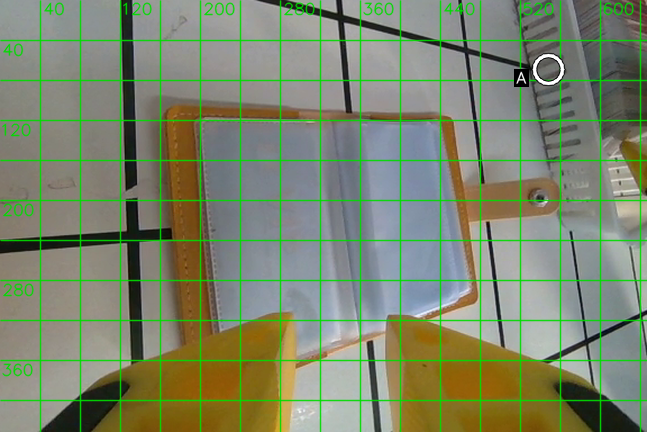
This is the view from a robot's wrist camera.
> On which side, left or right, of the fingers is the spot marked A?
right
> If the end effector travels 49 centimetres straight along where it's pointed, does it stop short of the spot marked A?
no
